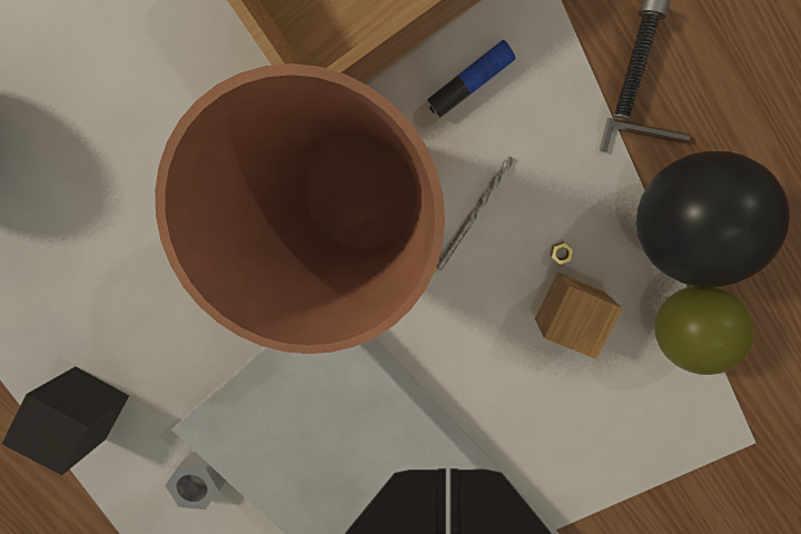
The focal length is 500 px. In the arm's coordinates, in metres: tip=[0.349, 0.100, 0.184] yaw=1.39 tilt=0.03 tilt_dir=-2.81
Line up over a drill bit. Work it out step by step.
Drill bit: at (473, 216)
Where the gripper would land: (452, 266)
Error right in the picture ≈ 0.010 m
Error up in the picture ≈ 0.026 m
Picture right, in the arm's axes = (cos(yaw), sin(yaw)) = (cos(1.39), sin(1.39)) = (0.180, 0.984)
Picture up, in the arm's axes = (-sin(yaw), cos(yaw)) = (-0.984, 0.180)
Move = error right × picture right + error up × picture up = 0.010 × (0.180, 0.984) + 0.026 × (-0.984, 0.180) = (-0.024, 0.015) m
Goal = tip + move = (0.349, 0.100) + (-0.024, 0.015) = (0.325, 0.115) m
Length of the move = √((-0.024)² + 0.015²) = 0.028 m
Lined up already (within 0.02 m)? 0.028 ≥ 0.02, so no
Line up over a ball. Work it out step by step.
Ball: at (712, 218)
Where the gripper would land: (452, 266)
Error right in the picture ≈ 0.101 m
Error up in the picture ≈ 0.033 m
Picture right, in the arm's axes = (cos(yaw), sin(yaw)) = (cos(1.39), sin(1.39)) = (0.180, 0.984)
Picture up, in the arm's axes = (-sin(yaw), cos(yaw)) = (-0.984, 0.180)
Move = error right × picture right + error up × picture up = 0.101 × (0.180, 0.984) + 0.033 × (-0.984, 0.180) = (-0.014, 0.105) m
Goal = tip + move = (0.349, 0.100) + (-0.014, 0.105) = (0.335, 0.205) m
Length of the move = √((-0.014)² + 0.105²) = 0.106 m
Lined up already (within 0.02 m)? 0.106 ≥ 0.02, so no
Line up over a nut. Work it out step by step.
Nut: at (564, 258)
Where the gripper would land: (452, 266)
Error right in the picture ≈ 0.057 m
Error up in the picture ≈ 0.005 m
Picture right, in the arm's axes = (cos(yaw), sin(yaw)) = (cos(1.39), sin(1.39)) = (0.180, 0.984)
Picture up, in the arm's axes = (-sin(yaw), cos(yaw)) = (-0.984, 0.180)
Move = error right × picture right + error up × picture up = 0.057 × (0.180, 0.984) + 0.005 × (-0.984, 0.180) = (0.005, 0.057) m
Goal = tip + move = (0.349, 0.100) + (0.005, 0.057) = (0.354, 0.157) m
Length of the move = √(0.005² + 0.057²) = 0.057 m
Lined up already (within 0.02 m)? 0.057 ≥ 0.02, so no
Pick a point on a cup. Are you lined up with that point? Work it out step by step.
Cup: at (299, 208)
Where the gripper would land: (452, 266)
Error right in the picture ≈ -0.074 m
Error up in the picture ≈ 0.031 m
Picture right, in the arm's axes = (cos(yaw), sin(yaw)) = (cos(1.39), sin(1.39)) = (0.180, 0.984)
Picture up, in the arm's axes = (-sin(yaw), cos(yaw)) = (-0.984, 0.180)
Move = error right × picture right + error up × picture up = -0.074 × (0.180, 0.984) + 0.031 × (-0.984, 0.180) = (-0.044, -0.067) m
Goal = tip + move = (0.349, 0.100) + (-0.044, -0.067) = (0.305, 0.033) m
Length of the move = √((-0.044)² + (-0.067)²) = 0.080 m
Lined up (within 0.02 m)? 0.080 ≥ 0.02, so no
